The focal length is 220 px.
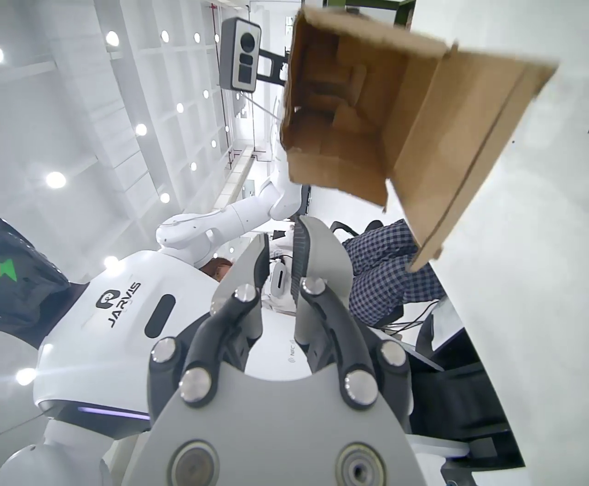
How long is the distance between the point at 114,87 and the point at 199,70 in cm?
256.1

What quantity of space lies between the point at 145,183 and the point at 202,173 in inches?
74.91

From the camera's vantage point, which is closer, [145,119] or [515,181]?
[515,181]

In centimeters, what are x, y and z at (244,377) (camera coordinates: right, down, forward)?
(-1.2, 4.1, 6.2)

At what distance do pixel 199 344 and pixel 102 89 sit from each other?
5115mm

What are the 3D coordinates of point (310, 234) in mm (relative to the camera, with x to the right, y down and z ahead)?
(12, 0, 104)

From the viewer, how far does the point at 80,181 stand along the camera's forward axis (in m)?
3.509

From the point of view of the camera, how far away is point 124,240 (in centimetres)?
431.0

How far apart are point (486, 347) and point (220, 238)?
0.547 m

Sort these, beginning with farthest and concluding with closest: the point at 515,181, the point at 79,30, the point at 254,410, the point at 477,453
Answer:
the point at 79,30 → the point at 477,453 → the point at 515,181 → the point at 254,410

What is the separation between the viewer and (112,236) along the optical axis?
13.418 feet

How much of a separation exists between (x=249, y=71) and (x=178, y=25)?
6.580m

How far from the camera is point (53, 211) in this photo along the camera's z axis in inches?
125.23

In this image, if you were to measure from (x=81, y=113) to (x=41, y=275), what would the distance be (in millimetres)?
4464

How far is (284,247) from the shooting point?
1.077 m

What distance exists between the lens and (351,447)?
4.8 centimetres

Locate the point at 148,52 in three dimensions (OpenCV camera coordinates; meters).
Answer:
(-2.642, -3.576, 4.009)

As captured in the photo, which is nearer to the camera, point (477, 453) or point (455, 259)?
point (455, 259)

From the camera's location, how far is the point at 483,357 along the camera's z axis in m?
0.255

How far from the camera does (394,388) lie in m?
0.061

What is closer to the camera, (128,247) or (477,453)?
(477,453)

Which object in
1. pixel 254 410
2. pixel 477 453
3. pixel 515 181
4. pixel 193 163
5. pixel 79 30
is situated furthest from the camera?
pixel 193 163

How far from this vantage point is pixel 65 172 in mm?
3283
